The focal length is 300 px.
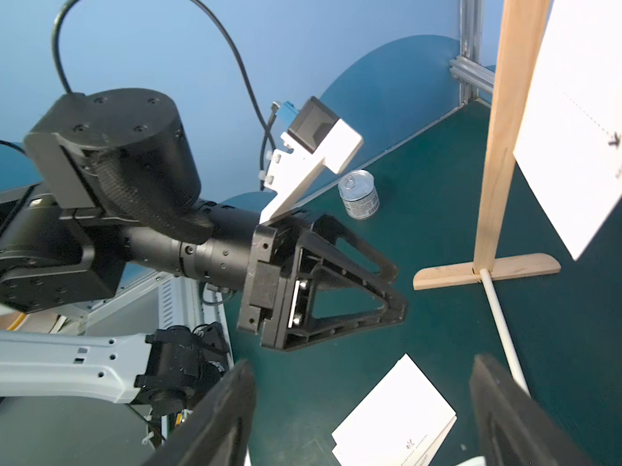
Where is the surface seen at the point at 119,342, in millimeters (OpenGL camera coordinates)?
(-228, -121, -420)

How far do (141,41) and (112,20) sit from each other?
3.6cm

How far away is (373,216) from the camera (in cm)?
60.7

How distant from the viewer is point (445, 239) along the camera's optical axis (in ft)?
1.71

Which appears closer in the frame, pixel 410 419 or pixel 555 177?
pixel 555 177

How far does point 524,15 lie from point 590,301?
0.40m

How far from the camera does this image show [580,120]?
0.491 ft

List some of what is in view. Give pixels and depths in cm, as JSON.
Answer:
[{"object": "small can", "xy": [358, 194], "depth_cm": 57.3}]

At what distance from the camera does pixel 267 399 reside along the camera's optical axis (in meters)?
0.50

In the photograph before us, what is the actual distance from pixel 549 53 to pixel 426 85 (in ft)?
1.73

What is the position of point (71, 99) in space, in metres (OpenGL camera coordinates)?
(-0.142, 0.076, -0.201)

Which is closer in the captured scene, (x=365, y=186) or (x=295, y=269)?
(x=295, y=269)

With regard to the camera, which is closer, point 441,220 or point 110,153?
point 110,153

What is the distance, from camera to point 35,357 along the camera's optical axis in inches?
14.97

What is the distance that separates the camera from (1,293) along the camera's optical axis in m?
0.24

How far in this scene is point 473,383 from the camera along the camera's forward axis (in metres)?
0.09

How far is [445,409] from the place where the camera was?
39.6 cm

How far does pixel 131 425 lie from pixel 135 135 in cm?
53.7
